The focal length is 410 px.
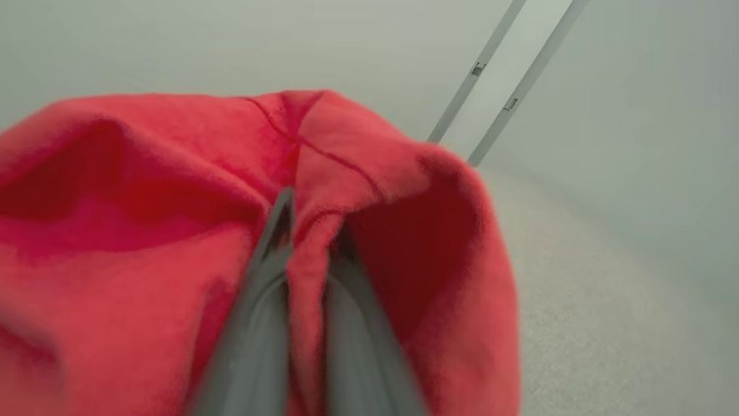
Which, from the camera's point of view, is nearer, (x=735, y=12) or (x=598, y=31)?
(x=735, y=12)

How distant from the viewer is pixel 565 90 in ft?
3.272

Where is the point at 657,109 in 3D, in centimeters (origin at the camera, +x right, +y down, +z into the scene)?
(58.7, -20.3, 89.2)

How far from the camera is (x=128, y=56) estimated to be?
478 millimetres

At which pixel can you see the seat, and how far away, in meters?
(613, 314), 0.459 meters

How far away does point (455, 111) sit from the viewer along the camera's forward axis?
3.878ft

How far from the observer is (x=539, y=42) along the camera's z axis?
102.3 cm

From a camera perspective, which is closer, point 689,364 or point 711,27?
point 689,364

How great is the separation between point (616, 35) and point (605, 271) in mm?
611

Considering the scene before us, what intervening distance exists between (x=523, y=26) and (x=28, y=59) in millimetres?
1042

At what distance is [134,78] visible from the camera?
19.75 inches

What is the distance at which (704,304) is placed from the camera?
2.238 feet

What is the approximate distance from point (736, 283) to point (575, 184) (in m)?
0.336

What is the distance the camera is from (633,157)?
93.3 cm

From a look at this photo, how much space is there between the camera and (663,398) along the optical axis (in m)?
0.362

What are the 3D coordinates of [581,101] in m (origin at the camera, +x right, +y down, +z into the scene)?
(0.480, -0.246, 0.981)

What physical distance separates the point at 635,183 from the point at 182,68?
928 mm

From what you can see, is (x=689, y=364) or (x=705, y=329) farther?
(x=705, y=329)
